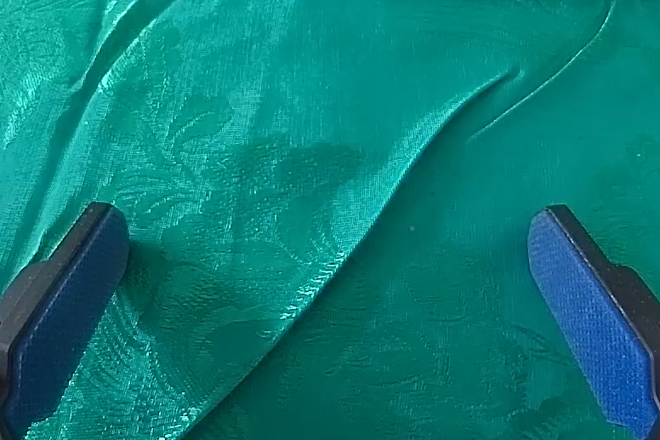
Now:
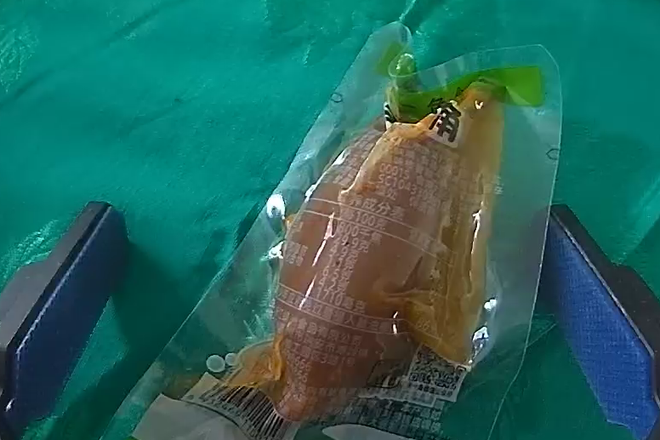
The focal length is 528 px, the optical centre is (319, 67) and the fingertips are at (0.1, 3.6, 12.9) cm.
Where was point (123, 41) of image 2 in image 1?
out of view
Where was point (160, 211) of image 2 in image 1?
out of view
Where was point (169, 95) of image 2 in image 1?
out of view
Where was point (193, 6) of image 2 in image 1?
out of view
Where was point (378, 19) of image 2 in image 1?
[63, 83]
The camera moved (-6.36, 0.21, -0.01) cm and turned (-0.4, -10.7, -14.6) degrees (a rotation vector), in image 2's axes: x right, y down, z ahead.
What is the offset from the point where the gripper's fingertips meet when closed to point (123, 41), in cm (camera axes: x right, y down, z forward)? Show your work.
Match in image 1: out of view, so can't triangulate
Depth ≈ 15.1 cm
Right of the camera ≈ -5.9 cm
Down from the camera ≈ -0.8 cm
From the fingertips = (right, down, depth) − fingertips = (-5.9, -0.8, 15.1) − (0.1, 3.6, 12.9) = (-6.0, -4.4, 2.2) cm
Would the fingertips close on that exact spot? no
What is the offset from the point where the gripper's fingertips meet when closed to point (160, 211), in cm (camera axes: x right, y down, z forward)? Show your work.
Match in image 1: out of view, so can't triangulate
Depth ≈ 11.9 cm
Right of the camera ≈ -3.8 cm
Down from the camera ≈ 3.4 cm
From the fingertips = (right, down, depth) − fingertips = (-3.8, 3.4, 11.9) − (0.1, 3.6, 12.9) = (-3.9, -0.2, -1.0) cm
Would the fingertips close on that exact spot? maybe
